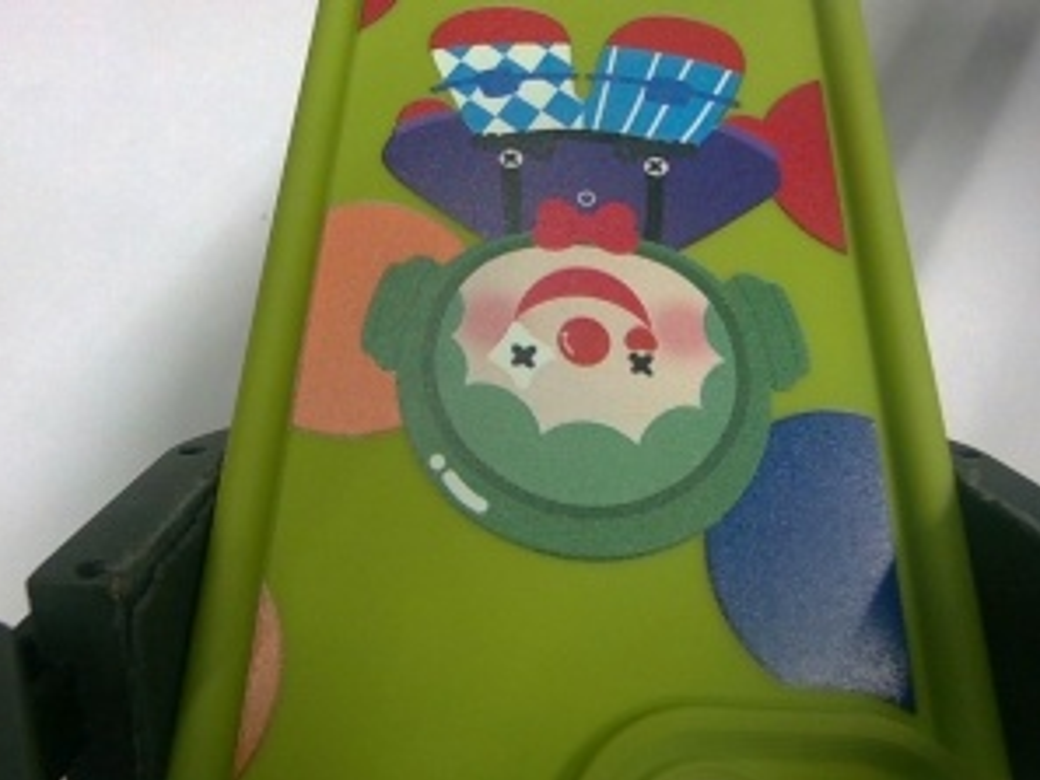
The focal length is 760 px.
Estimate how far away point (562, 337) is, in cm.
7.7
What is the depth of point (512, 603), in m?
0.067
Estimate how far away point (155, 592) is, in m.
0.060
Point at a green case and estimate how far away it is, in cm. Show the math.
Position in the image: (586, 613)
Edges: (236, 419), (940, 419)
Span in pixels = 940 - 236 = 704 px
Real span ≈ 6.8 cm
Depth = focal length · real span / span in pixels = 760 · 6.8 / 704 = 7.3 cm
